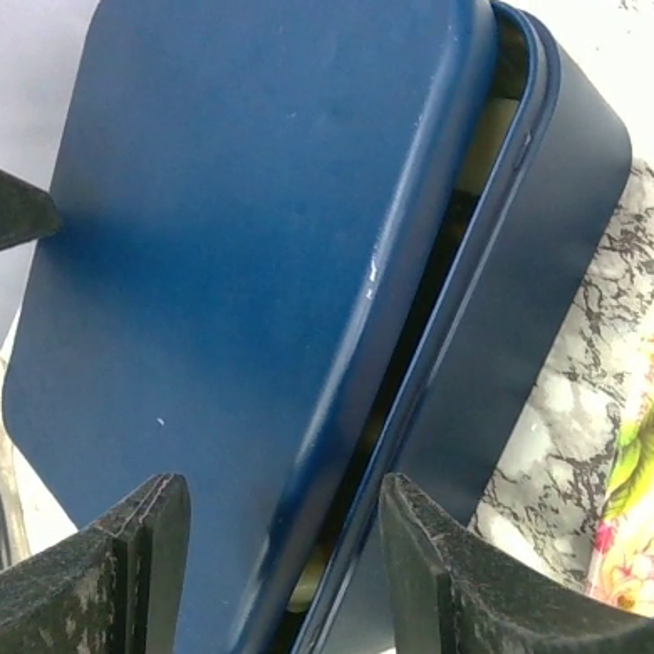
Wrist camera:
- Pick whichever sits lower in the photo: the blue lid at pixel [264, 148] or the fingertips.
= the fingertips
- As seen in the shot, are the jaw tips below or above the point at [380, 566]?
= above
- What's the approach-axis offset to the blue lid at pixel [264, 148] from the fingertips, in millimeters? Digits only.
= 83
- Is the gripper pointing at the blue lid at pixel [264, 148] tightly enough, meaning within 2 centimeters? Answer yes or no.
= no
